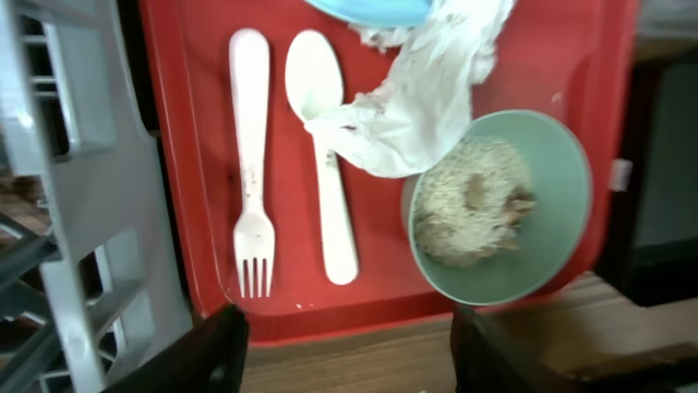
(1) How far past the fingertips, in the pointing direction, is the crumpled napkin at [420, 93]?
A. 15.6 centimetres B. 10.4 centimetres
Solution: B
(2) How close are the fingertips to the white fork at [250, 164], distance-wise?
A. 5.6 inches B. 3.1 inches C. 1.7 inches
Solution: A
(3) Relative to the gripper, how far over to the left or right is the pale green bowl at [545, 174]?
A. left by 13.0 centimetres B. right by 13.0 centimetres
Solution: B
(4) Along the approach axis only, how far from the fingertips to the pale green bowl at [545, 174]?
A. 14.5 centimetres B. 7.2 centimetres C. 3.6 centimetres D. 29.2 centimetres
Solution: A
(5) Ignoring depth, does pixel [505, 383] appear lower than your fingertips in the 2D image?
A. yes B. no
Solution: A
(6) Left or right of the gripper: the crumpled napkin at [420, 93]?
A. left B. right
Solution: B
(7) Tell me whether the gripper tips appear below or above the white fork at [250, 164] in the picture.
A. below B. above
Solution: A
